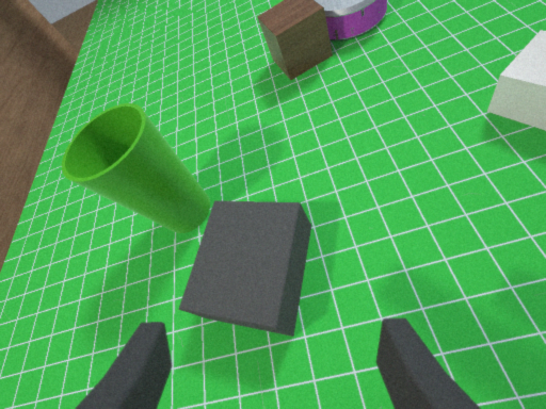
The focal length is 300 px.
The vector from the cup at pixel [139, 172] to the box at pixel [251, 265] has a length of 97 millimeters.
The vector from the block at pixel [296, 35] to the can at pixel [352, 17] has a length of 66 millimeters.
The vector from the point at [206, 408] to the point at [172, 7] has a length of 630 millimeters.
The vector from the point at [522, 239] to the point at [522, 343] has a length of 63 millimeters.
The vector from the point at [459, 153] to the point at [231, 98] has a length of 247 millimeters.
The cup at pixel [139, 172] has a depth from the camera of 198 millimeters.
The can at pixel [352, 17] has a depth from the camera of 311 millimeters.
